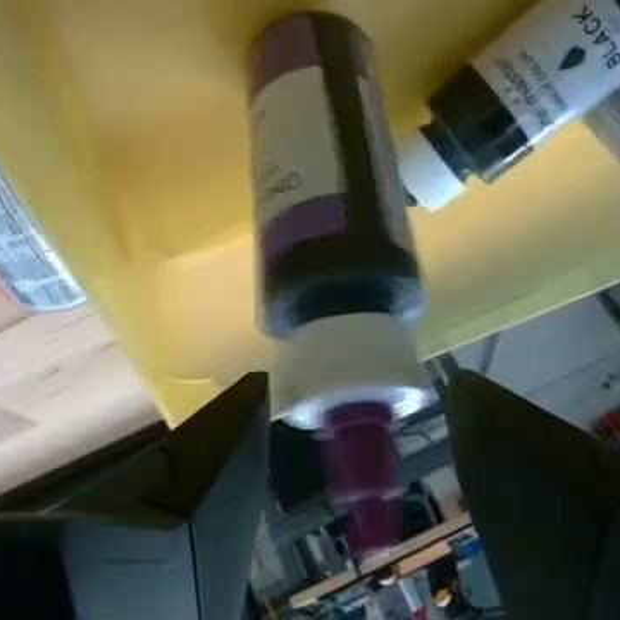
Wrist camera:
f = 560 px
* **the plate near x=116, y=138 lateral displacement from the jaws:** left 6.4 cm
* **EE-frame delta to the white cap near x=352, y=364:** left 0.4 cm, up 1.0 cm, back 0.4 cm
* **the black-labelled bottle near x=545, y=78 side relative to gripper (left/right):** right
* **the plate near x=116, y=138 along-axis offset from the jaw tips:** 6.1 cm
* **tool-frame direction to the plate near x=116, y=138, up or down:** up
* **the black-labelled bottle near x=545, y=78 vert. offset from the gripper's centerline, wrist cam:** up 6.0 cm
